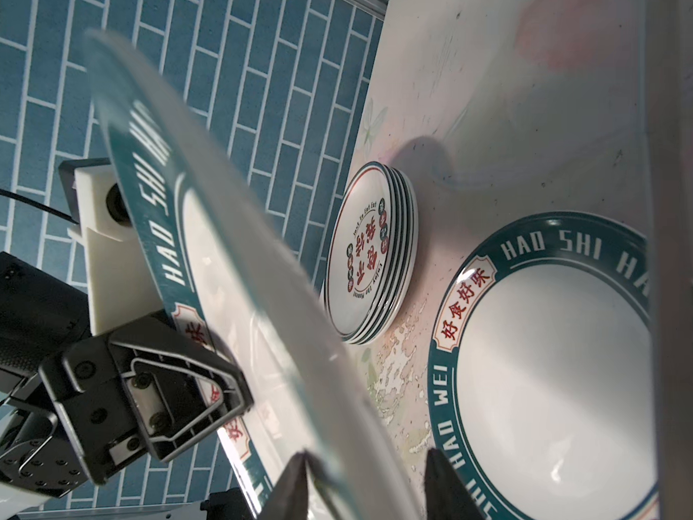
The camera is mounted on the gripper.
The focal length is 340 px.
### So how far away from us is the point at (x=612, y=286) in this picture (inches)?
6.6 in

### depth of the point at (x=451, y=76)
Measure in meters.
0.365 m

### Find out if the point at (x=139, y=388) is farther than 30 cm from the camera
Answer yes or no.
no

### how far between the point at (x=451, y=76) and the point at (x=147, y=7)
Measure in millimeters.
507 mm

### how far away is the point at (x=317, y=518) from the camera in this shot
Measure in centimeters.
9.0 cm

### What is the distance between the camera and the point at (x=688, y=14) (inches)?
6.6 in

